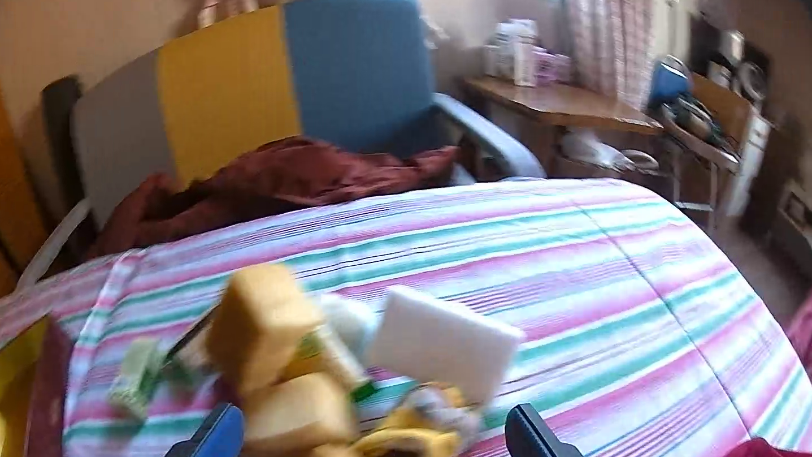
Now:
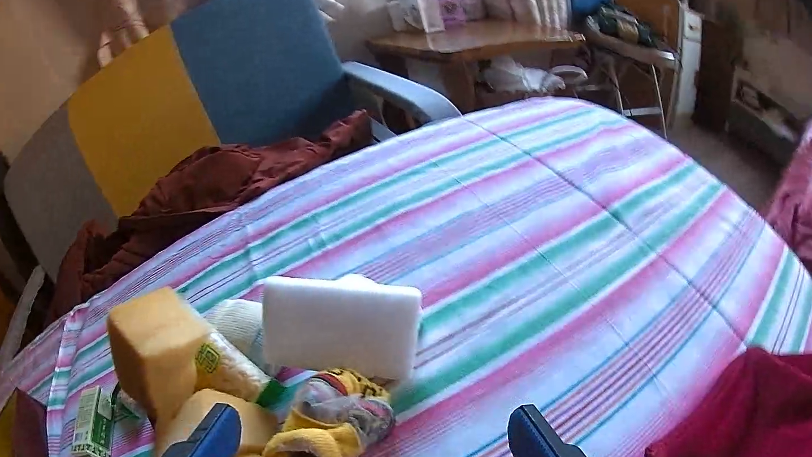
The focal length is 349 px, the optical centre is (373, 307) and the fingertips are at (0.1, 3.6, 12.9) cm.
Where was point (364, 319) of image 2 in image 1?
[471, 345]
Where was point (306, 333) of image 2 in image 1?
[418, 344]
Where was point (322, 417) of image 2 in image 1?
[433, 422]
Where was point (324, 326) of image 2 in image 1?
[436, 341]
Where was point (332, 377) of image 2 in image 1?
[440, 389]
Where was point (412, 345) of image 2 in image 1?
[501, 377]
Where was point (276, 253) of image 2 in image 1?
[369, 261]
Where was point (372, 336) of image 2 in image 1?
[473, 361]
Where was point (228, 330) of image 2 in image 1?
[329, 321]
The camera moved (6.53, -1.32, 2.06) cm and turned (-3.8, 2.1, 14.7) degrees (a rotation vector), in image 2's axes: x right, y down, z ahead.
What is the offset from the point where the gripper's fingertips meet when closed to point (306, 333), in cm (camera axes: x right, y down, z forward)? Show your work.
Same point in image 1: (418, 344)
Lens distortion: small
With the camera's turn undone = (418, 344) rotated by (3.8, -2.1, -14.7) degrees = (410, 310)
Disparity in x = 410 - 306 = 104 px
Pixels from centre = 410 - 373 = 37 px
Depth = (focal length * move right - pixels from centre * move ahead) / disparity = (349 * 6.53 - 37 * 2.06) / 104 = (2278.97 - 76.22) / 104 = 2202.75 / 104 = 21.2 cm
Right of the camera = (x - centre x) * depth / focal length = (306 - 373) * 21.2 / 349 = -4.1 cm
Down from the camera = (y - centre y) * depth / focal length = (333 - 307) * 21.2 / 349 = 1.6 cm
From the fingertips = (right, down, depth) - fingertips = (-4.1, 1.6, 21.2) - (0.1, 3.6, 12.9) = (-4.2, -2.0, 8.3) cm
Between the fingers? no
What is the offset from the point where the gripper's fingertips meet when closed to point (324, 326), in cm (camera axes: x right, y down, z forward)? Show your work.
Same point in image 1: (436, 341)
Lens distortion: small
With the camera's turn undone = (436, 341) rotated by (3.8, -2.1, -14.7) degrees = (426, 303)
Disparity in x = 426 - 324 = 102 px
Pixels from centre = 426 - 373 = 53 px
Depth = (focal length * move right - pixels from centre * move ahead) / disparity = (349 * 6.53 - 53 * 2.06) / 102 = (2278.97 - 109.18) / 102 = 2169.79 / 102 = 21.3 cm
Right of the camera = (x - centre x) * depth / focal length = (324 - 373) * 21.3 / 349 = -3.0 cm
Down from the camera = (y - centre y) * depth / focal length = (326 - 307) * 21.3 / 349 = 1.2 cm
From the fingertips = (right, down, depth) - fingertips = (-3.0, 1.2, 21.3) - (0.1, 3.6, 12.9) = (-3.1, -2.4, 8.4) cm
Between the fingers? no
